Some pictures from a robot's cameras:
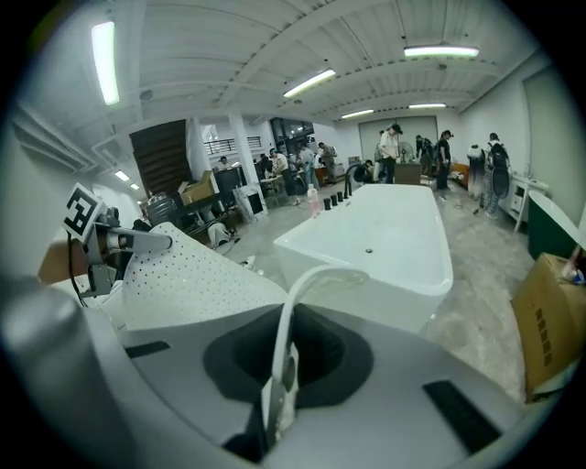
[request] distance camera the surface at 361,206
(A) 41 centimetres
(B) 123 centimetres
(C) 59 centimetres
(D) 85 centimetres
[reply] (B) 123 centimetres
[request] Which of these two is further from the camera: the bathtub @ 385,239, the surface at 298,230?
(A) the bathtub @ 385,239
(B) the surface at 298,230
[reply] (A) the bathtub @ 385,239
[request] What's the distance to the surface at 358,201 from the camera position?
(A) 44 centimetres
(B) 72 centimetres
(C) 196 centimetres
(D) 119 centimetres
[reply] (D) 119 centimetres
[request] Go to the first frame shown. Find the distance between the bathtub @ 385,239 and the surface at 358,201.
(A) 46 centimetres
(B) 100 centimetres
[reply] (A) 46 centimetres
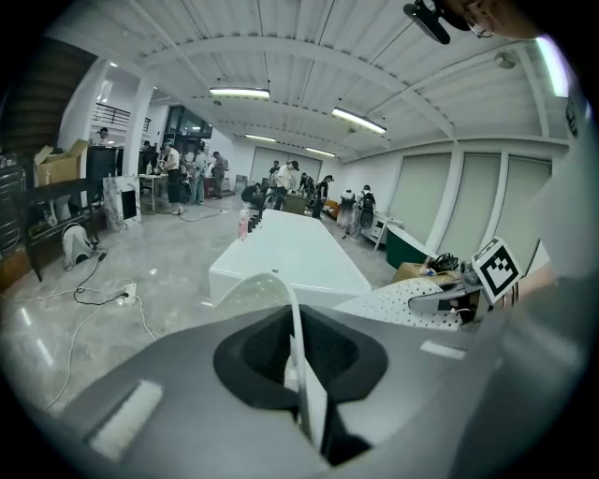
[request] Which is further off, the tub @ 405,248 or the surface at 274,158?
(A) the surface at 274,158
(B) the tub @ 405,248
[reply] (A) the surface at 274,158
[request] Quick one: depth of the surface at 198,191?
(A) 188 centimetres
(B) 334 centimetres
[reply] (B) 334 centimetres
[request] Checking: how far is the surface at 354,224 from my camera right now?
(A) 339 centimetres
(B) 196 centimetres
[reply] (A) 339 centimetres
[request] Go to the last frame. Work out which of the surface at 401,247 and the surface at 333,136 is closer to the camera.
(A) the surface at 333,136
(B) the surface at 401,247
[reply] (B) the surface at 401,247
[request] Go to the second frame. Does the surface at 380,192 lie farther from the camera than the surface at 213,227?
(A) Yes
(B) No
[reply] (A) Yes
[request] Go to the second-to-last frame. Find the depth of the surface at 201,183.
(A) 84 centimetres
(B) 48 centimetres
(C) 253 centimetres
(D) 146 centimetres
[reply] (C) 253 centimetres
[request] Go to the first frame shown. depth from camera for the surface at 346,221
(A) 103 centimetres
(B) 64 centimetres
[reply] (A) 103 centimetres
